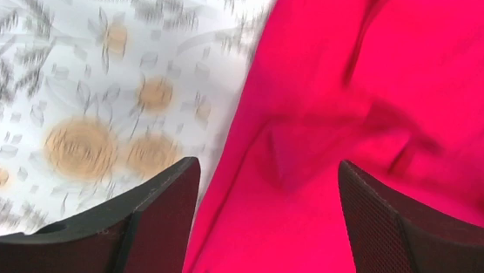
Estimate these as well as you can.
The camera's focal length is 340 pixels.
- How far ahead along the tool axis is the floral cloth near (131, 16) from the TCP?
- 8.7 centimetres
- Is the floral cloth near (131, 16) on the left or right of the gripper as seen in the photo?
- left
